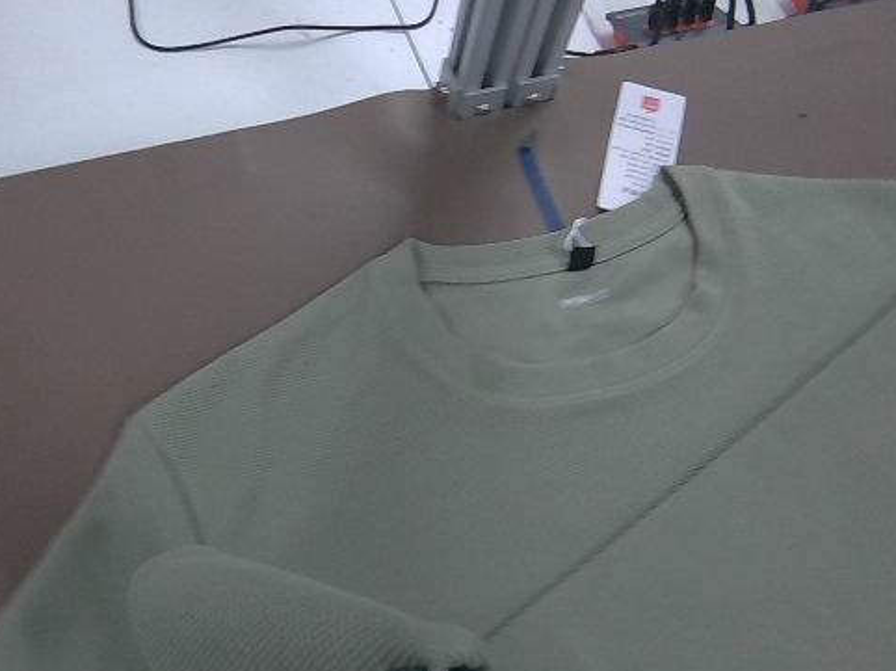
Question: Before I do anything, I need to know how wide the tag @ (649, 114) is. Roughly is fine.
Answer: 41 mm

